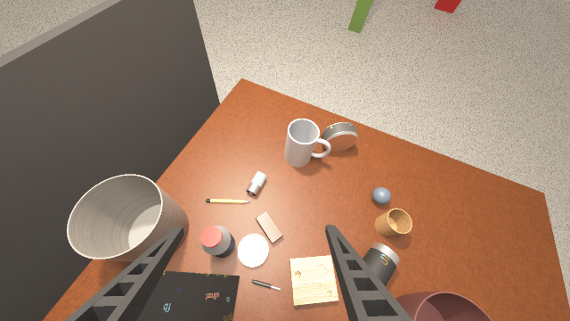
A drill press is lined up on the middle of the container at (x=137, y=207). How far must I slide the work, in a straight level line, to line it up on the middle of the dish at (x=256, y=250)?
8 inches.
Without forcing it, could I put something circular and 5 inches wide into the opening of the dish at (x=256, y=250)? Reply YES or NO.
NO.
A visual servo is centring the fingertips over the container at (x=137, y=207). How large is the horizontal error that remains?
8 inches.
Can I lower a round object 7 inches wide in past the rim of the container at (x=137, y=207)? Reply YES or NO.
NO.
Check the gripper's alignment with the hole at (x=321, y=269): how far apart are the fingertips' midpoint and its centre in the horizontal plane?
4 inches.
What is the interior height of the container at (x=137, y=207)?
5 inches.
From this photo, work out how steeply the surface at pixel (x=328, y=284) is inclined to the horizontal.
0°.
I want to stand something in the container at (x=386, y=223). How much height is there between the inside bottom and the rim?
2 inches.
